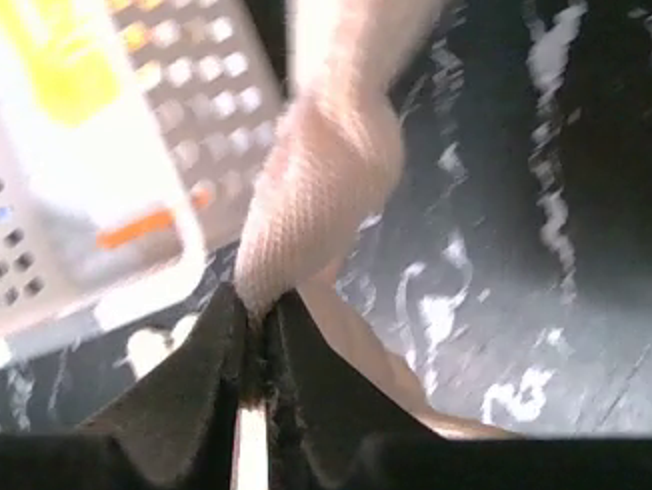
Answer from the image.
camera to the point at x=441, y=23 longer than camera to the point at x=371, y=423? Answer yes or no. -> yes
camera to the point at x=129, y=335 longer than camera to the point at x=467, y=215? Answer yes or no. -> yes
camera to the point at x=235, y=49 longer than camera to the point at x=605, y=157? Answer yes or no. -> yes
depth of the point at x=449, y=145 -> Depth: 28.4 cm.
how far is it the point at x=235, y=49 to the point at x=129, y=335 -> Best guess: 19.0 cm.
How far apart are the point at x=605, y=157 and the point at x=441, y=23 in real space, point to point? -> Looks like 7.1 cm.
